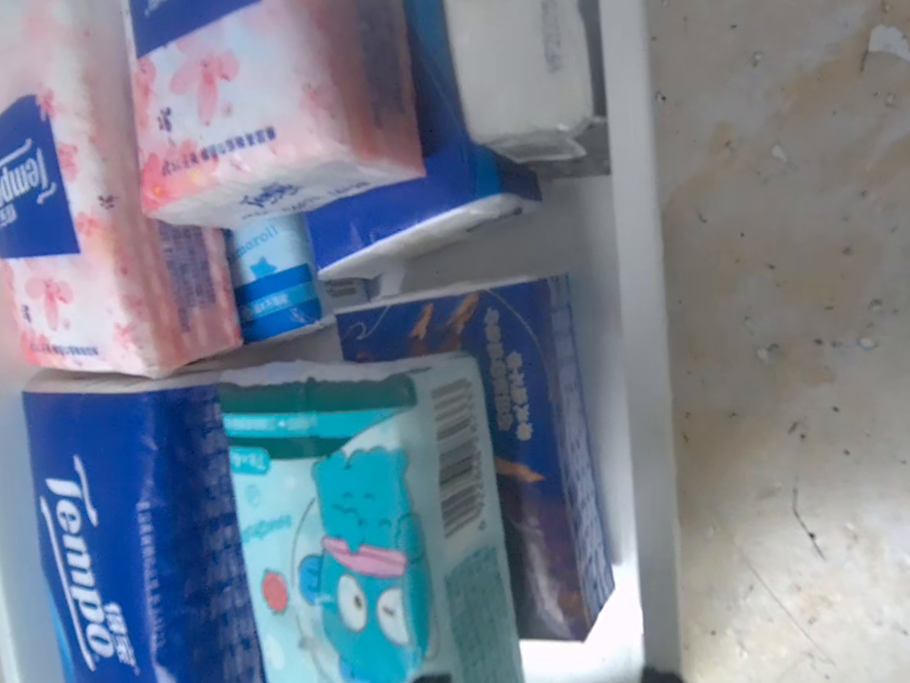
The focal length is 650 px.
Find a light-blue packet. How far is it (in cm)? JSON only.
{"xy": [371, 560], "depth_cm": 11.3}
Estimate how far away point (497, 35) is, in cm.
10.0
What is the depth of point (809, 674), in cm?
15.2
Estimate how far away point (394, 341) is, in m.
0.13
